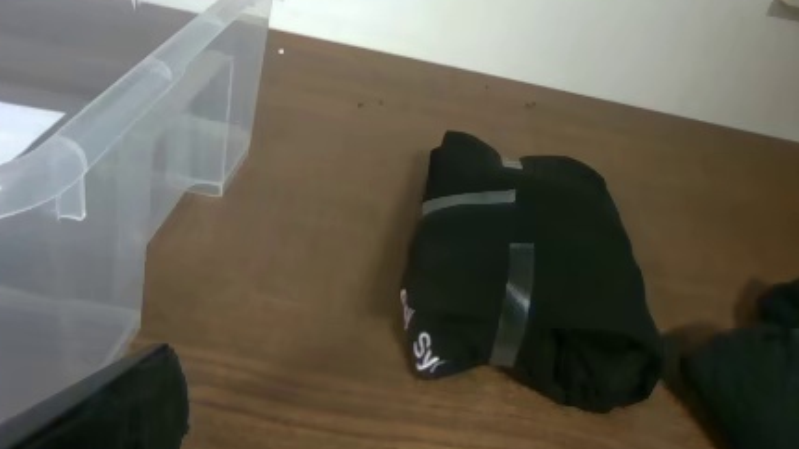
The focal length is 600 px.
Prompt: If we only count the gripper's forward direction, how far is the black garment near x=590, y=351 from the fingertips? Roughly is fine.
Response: about 15 centimeters

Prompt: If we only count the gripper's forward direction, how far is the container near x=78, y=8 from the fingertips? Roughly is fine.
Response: about 32 centimeters

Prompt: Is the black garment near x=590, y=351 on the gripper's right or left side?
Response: right

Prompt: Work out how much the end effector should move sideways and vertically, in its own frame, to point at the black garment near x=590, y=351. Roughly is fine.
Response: 6 centimeters to the right; 13 centimeters down

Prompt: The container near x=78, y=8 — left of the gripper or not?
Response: yes

